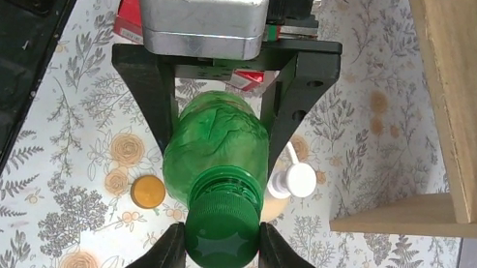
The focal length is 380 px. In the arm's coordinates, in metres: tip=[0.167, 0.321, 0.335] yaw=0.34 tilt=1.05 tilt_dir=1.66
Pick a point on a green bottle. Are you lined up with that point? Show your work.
Green bottle: pixel (212, 145)
Where the gripper would land if lowered vertically: (223, 232)
Gap right in the image ≈ 0.005 m, after correcting for the viewing angle (in raw pixels, the point is left of the landing spot)
Gap up in the image ≈ 0.041 m
Image right, in the arm's axes = (cos(yaw), sin(yaw)) = (cos(0.34), sin(0.34)) = (0.943, 0.333)
Image up, in the arm's axes = (-sin(yaw), cos(yaw)) = (-0.333, 0.943)
Move = gap right × image right + gap up × image up = 0.005 × (0.943, 0.333) + 0.041 × (-0.333, 0.943) = (-0.009, 0.040) m
New position = tip + move = (0.167, 0.321) + (-0.009, 0.040) = (0.158, 0.361) m
Distance to move = √((-0.009)² + 0.040²) = 0.041 m
Lined up (within 0.02 m)? 0.041 ≥ 0.02, so no
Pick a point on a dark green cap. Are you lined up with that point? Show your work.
Dark green cap: pixel (224, 223)
Where the gripper would land if lowered vertically: (223, 232)
Gap right in the image ≈ -0.006 m
Gap up in the image ≈ 0.003 m
Image right, in the arm's axes = (cos(yaw), sin(yaw)) = (cos(0.34), sin(0.34)) = (0.943, 0.333)
Image up, in the arm's axes = (-sin(yaw), cos(yaw)) = (-0.333, 0.943)
Move = gap right × image right + gap up × image up = -0.006 × (0.943, 0.333) + 0.003 × (-0.333, 0.943) = (-0.007, 0.001) m
New position = tip + move = (0.167, 0.321) + (-0.007, 0.001) = (0.160, 0.322) m
Distance to move = √((-0.007)² + 0.001²) = 0.007 m
Lined up (within 0.02 m)? 0.007 < 0.02, so yes
